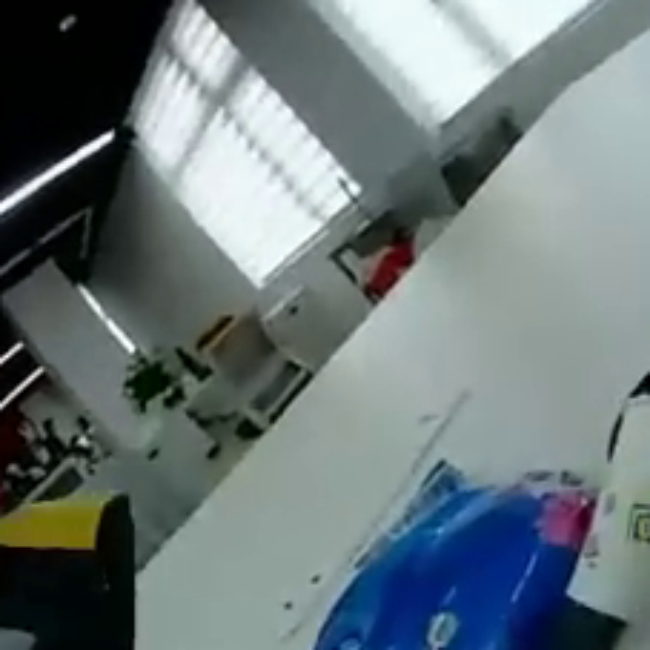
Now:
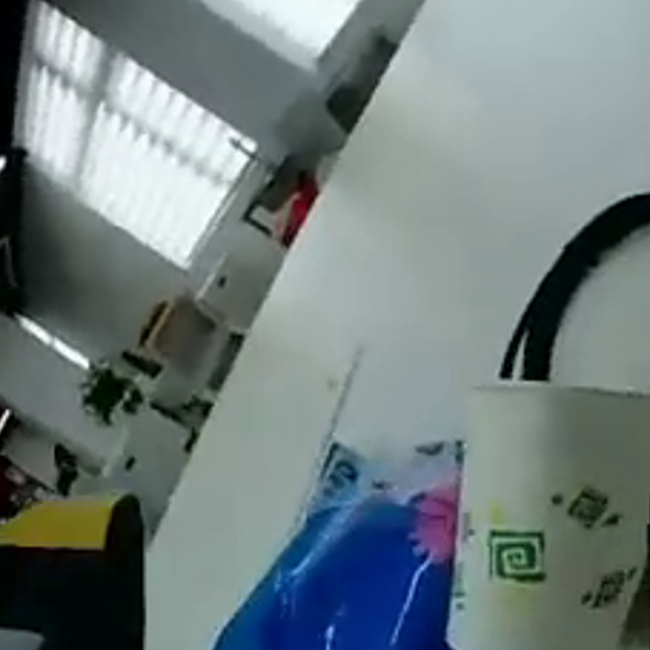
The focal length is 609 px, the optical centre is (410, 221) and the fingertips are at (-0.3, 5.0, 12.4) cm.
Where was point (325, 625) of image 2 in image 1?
[447, 585]
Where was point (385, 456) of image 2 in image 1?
[485, 479]
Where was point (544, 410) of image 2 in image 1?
out of view
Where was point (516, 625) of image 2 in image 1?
[638, 579]
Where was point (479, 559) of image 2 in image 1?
[618, 527]
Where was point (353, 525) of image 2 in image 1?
[490, 507]
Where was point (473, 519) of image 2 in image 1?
[617, 498]
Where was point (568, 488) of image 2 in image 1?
out of view
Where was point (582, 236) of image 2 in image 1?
out of view
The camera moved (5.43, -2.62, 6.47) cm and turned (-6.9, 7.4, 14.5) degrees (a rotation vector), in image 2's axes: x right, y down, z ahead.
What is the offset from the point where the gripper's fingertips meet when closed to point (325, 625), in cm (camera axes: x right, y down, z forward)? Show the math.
Match in image 1: (447, 585)
Lens distortion: too large to triangulate
Estimated depth ≈ 19.2 cm
Right of the camera ≈ -3.2 cm
Down from the camera ≈ 15.3 cm
Offset = (right, down, depth) - fingertips = (-3.2, 15.3, 19.2) - (-0.3, 5.0, 12.4) = (-2.9, 10.3, 6.8) cm
Between the fingers? no
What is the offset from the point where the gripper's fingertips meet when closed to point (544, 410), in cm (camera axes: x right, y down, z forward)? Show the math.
Match in image 1: out of view, so can't triangulate
Estimated depth ≈ 15.6 cm
Right of the camera ≈ 3.6 cm
Down from the camera ≈ 5.1 cm
Offset = (right, down, depth) - fingertips = (3.6, 5.1, 15.6) - (-0.3, 5.0, 12.4) = (3.9, 0.1, 3.2) cm
Between the fingers? no
